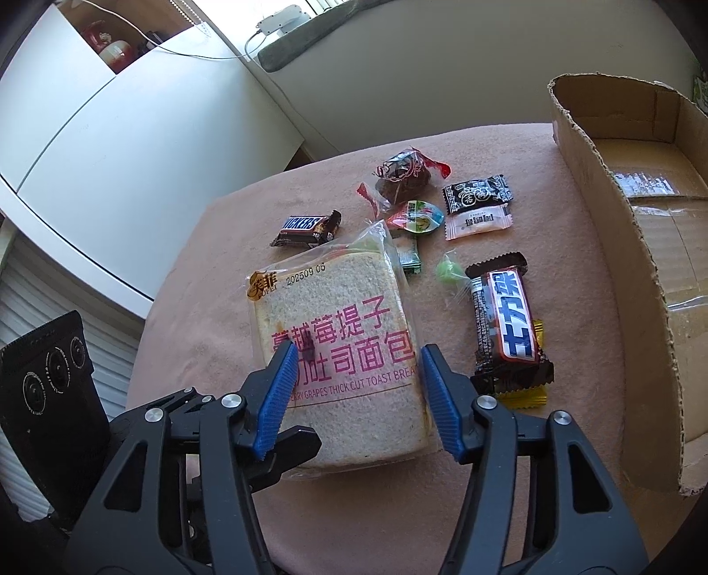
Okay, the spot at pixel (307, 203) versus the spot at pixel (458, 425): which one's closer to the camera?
spot at pixel (458, 425)
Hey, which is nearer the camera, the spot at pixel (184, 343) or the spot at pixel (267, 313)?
spot at pixel (267, 313)
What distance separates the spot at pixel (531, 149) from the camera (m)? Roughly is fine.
0.17
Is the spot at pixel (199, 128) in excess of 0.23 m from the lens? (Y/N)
Y
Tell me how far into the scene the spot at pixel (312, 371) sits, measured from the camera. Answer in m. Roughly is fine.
0.12
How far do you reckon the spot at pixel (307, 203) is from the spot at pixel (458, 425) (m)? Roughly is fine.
0.28
